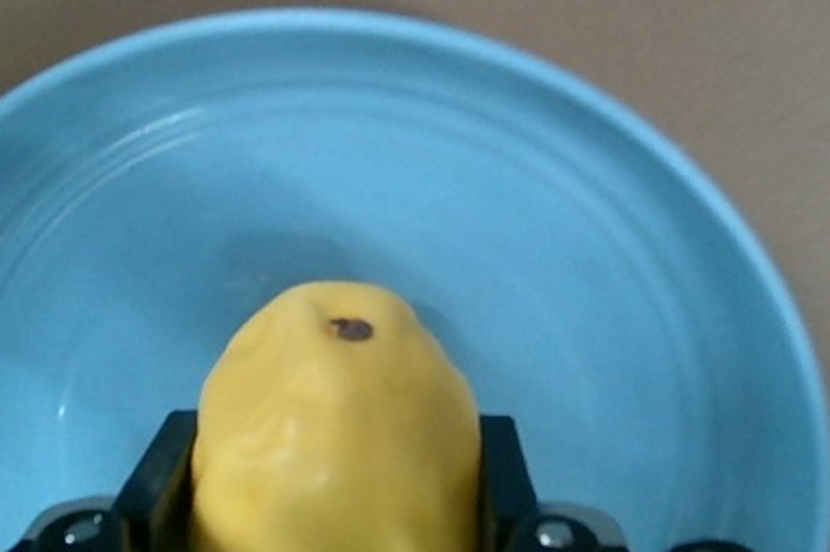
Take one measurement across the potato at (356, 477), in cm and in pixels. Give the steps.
Physical size ≈ 4.5 cm
Edge pixels: (193, 477), (476, 477)
Size in pixels = 476 - 193 = 283 px
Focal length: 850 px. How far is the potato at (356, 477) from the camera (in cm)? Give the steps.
Distance from the camera = focal length × physical size / size in pixels = 850 × 4.5 / 283 = 13.5 cm
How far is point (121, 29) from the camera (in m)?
0.171
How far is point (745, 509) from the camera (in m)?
0.172
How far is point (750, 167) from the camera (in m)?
0.176
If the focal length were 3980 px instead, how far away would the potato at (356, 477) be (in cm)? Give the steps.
Distance from the camera = focal length × physical size / size in pixels = 3980 × 4.5 / 283 = 63.3 cm
